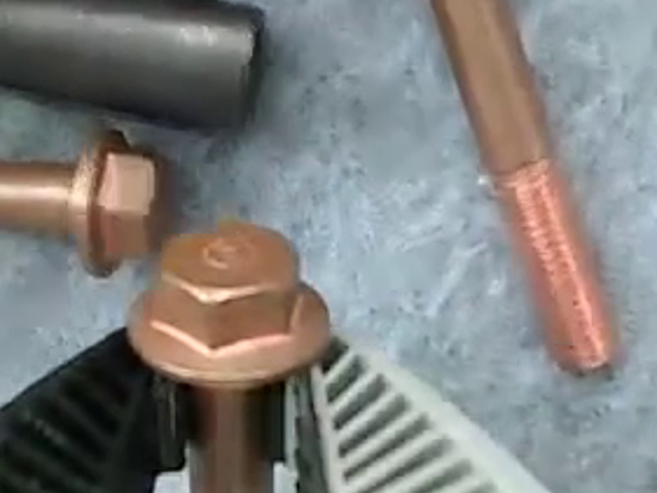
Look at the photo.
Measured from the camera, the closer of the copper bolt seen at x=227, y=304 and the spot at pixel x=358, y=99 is the copper bolt seen at x=227, y=304.
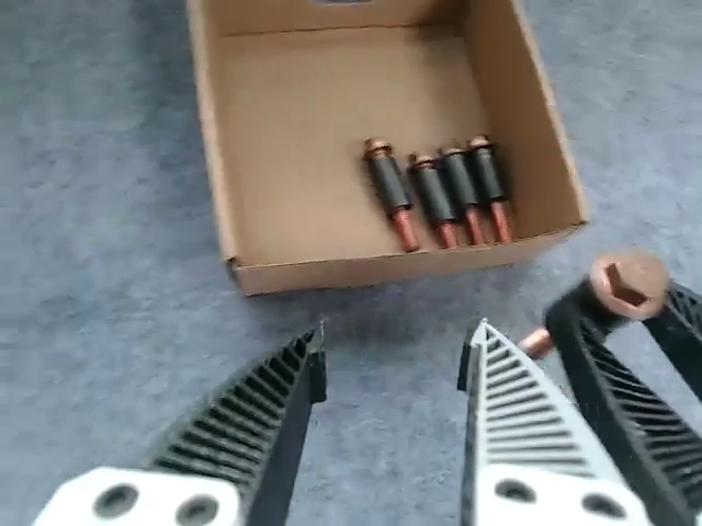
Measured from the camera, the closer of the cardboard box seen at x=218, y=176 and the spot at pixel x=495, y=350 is the spot at pixel x=495, y=350.
